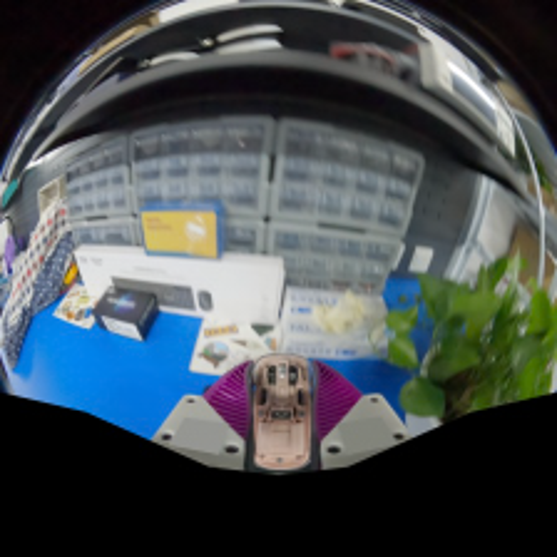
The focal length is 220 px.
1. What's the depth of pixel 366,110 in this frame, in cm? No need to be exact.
around 37 centimetres
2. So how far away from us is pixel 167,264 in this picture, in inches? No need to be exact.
around 15 inches
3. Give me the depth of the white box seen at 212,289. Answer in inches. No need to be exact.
around 16 inches
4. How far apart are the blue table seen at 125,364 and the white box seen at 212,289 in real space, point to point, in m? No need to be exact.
around 0.24 metres
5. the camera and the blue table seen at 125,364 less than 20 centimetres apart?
no
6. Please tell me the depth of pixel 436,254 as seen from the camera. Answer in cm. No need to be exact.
around 60 centimetres
